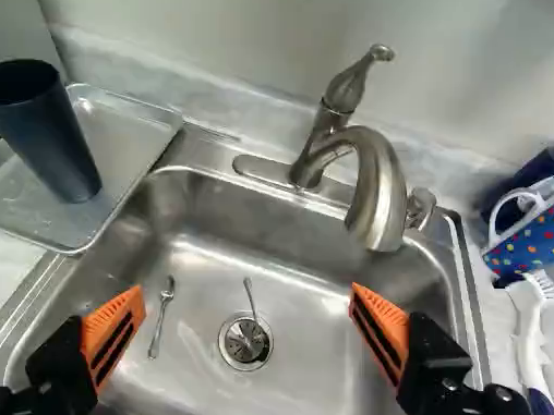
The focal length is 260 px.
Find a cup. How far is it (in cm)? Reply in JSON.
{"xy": [34, 134], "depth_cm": 28.5}
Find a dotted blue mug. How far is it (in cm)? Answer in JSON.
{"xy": [538, 248], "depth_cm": 37.3}
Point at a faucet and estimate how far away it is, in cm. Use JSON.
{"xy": [376, 218], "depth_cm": 22.3}
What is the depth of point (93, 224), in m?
0.380
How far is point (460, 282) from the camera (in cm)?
42.7
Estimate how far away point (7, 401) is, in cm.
10.2
